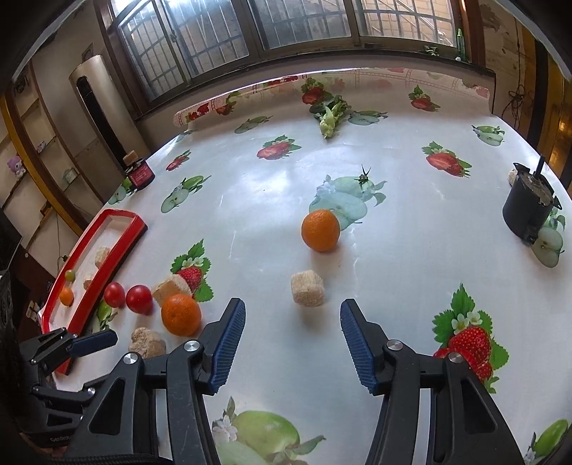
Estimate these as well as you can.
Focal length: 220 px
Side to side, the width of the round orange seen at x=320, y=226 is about 0.03 m.
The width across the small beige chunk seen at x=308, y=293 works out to 0.02 m.
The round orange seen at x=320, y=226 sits 0.18 m from the camera.
